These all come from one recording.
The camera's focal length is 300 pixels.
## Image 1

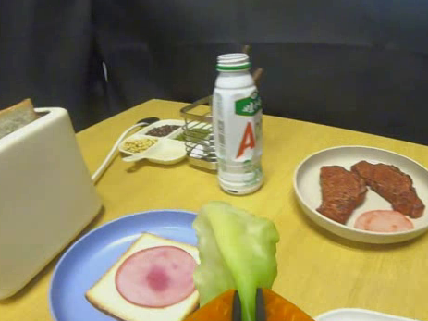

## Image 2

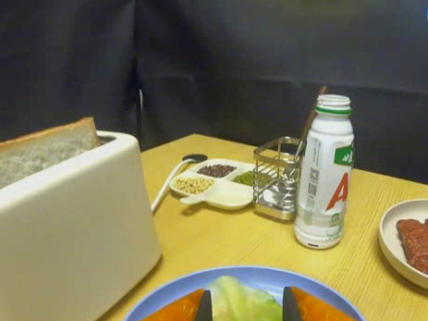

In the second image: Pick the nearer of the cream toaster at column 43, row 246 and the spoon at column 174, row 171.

the cream toaster

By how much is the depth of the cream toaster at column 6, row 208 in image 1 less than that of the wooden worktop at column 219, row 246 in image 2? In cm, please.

14.4 cm

